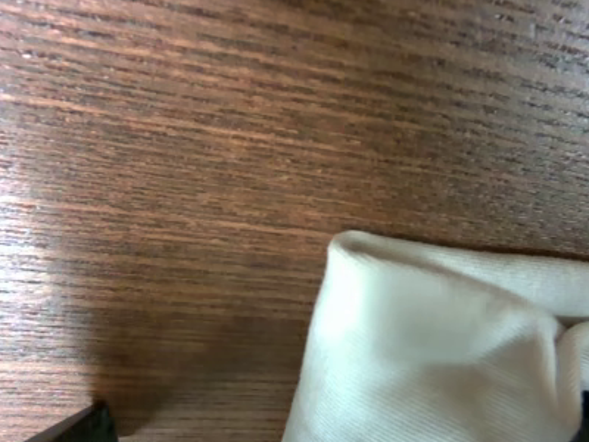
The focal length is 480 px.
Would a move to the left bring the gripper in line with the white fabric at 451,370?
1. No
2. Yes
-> 1
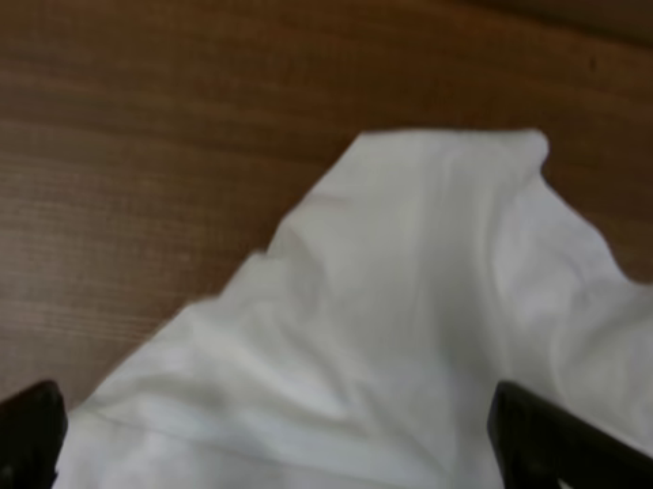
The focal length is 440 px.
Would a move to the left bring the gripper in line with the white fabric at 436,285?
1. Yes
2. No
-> 2
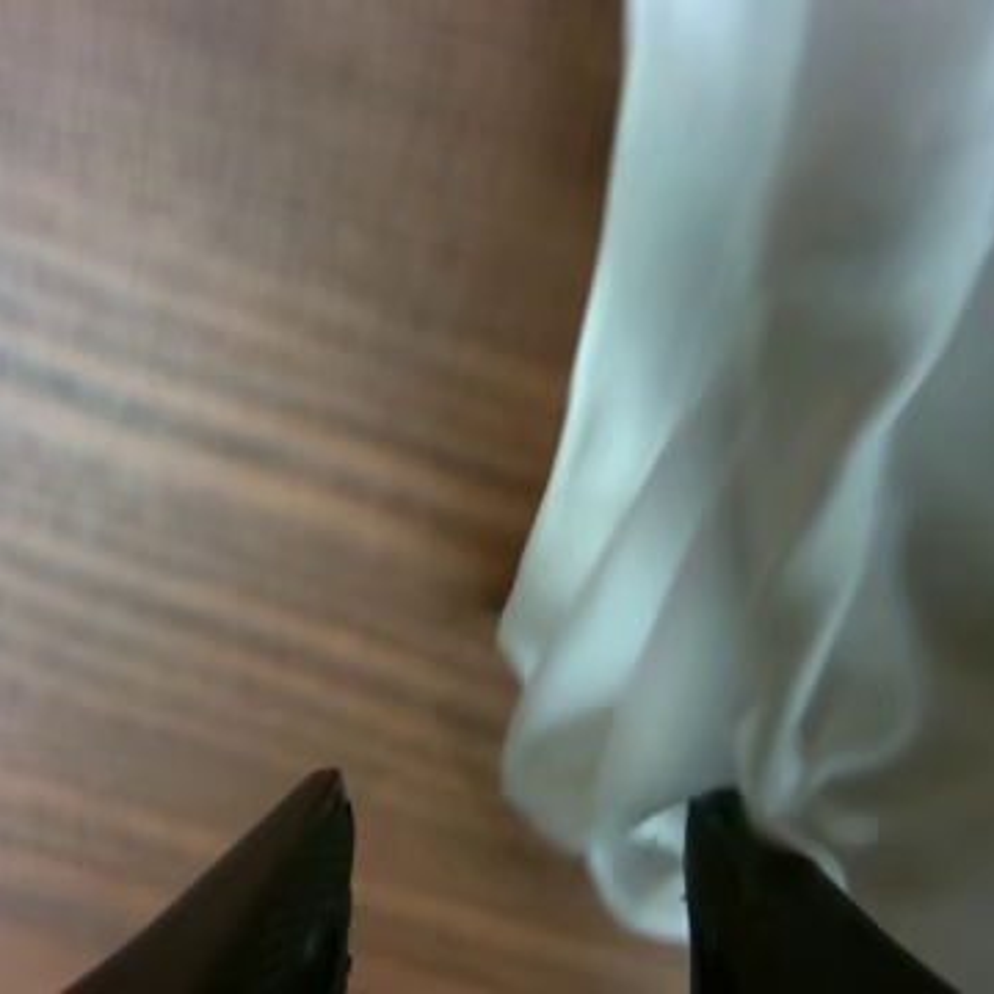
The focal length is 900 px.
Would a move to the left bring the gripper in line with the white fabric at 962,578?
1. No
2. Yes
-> 1
